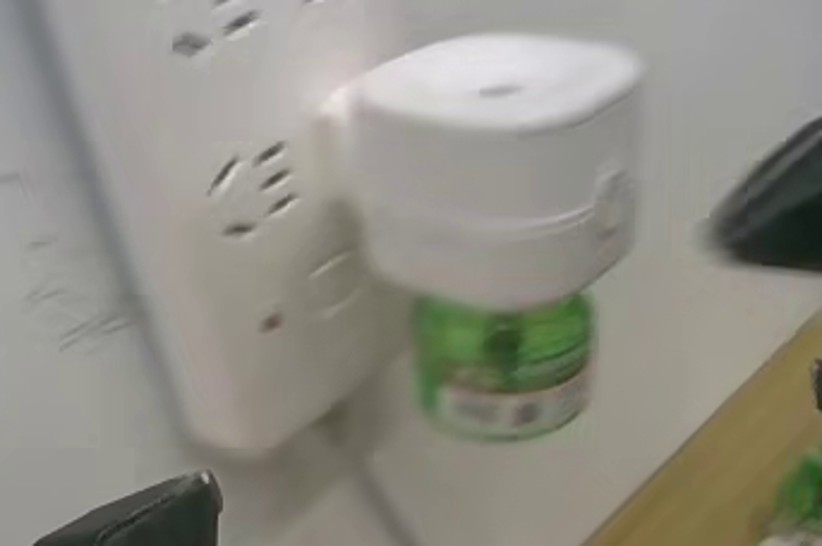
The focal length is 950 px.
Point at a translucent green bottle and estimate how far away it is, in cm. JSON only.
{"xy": [502, 374], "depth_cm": 21.0}
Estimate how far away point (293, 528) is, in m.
0.291
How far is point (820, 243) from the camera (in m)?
0.175
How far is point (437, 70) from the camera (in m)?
0.203
